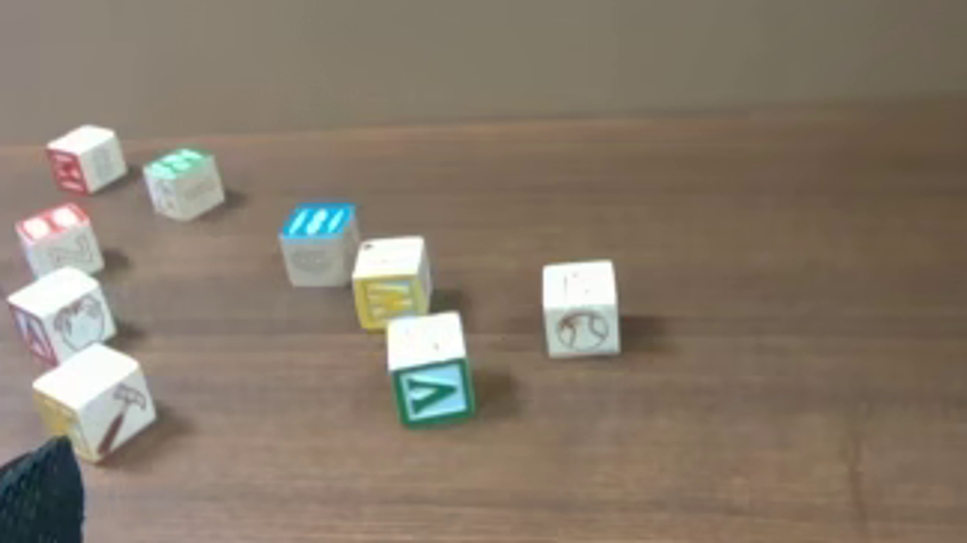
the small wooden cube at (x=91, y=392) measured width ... 3.9 centimetres
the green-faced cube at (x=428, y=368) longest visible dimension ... 4.1 centimetres
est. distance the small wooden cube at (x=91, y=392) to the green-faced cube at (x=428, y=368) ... 13.0 centimetres
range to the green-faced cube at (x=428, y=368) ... 36.9 centimetres
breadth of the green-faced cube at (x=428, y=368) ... 2.8 centimetres
